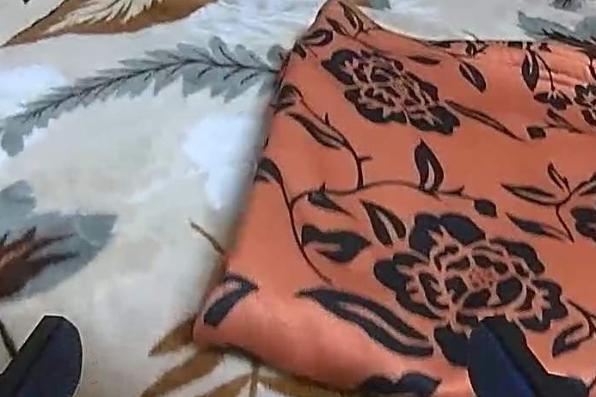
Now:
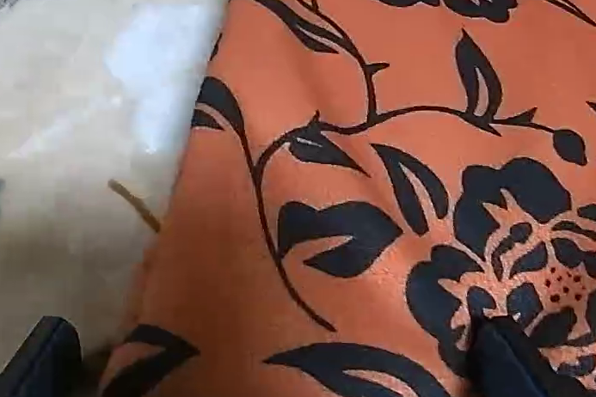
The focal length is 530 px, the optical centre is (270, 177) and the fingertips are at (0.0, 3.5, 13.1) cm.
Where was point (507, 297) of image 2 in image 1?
[445, 280]
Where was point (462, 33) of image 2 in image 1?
[420, 141]
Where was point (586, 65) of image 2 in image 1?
[505, 163]
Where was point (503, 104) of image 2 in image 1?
[443, 183]
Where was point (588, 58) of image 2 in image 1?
[507, 158]
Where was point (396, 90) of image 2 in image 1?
[376, 172]
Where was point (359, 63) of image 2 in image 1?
[353, 155]
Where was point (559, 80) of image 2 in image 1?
[484, 171]
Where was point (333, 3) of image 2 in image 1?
[338, 119]
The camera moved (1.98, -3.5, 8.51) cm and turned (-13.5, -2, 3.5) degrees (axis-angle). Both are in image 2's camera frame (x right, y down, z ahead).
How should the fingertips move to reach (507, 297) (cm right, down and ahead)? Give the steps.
Same point in image 1: (445, 280)
Lens distortion: large, but it mostly cancels out here
Corrected for the turn = (445, 280) rotated by (13.5, 2, -3.5) degrees = (465, 143)
Disparity in y = 143 − 297 = -154 px
Pixels from centre = 143 − 177 = -34 px
Depth = (focal length × move down − pixels from centre × move ahead) / disparity = (530 × (-3.5) − (-34) × 8.51) / (-154) = (-1855 − (-289.34)) / (-154) = -1565.66 / (-154) = 10.2 cm
Right of the camera ≈ 5.0 cm
Down from the camera ≈ 2.5 cm
From the fingertips = (right, down, depth) − fingertips = (5.0, 2.5, 10.2) − (0.0, 3.5, 13.1) = (5.0, -1.0, -2.9) cm
Between the fingers? maybe
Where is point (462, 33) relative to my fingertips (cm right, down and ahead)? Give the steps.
Same point in image 1: (420, 141)
Lens distortion: too large to triangulate
Depth by eye ≈ 15.3 cm
Right of the camera ≈ 6.0 cm
Down from the camera ≈ -4.5 cm
From the fingertips = (right, down, depth) − fingertips = (6.0, -4.5, 15.3) − (0.0, 3.5, 13.1) = (6.0, -8.0, 2.2) cm
Between the fingers? no
